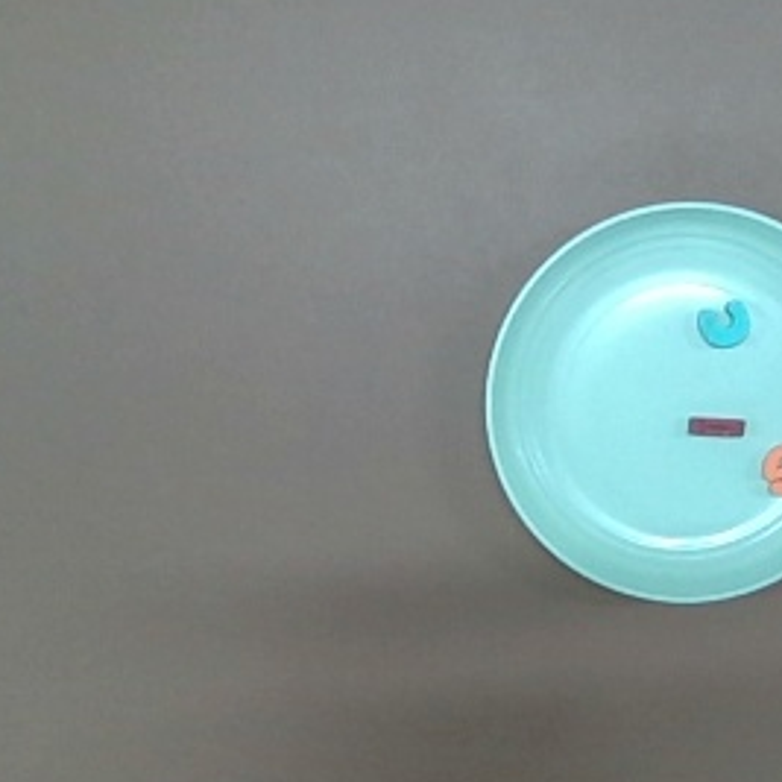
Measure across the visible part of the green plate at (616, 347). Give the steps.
True size: about 19.6 cm
Edge pixels: (688, 203), (688, 601)
Apparent size = 601 - 203 = 398 px
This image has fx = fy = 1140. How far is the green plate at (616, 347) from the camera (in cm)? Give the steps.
Depth = focal length * true size / apparent size = 1140 * 19.6 / 398 = 56.1 cm
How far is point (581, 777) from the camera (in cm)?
60.6
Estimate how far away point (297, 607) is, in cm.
60.1
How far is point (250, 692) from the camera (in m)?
0.607
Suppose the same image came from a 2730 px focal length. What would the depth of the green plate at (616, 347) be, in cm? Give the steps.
Depth = focal length * true size / apparent size = 2730 * 19.6 / 398 = 134.4 cm
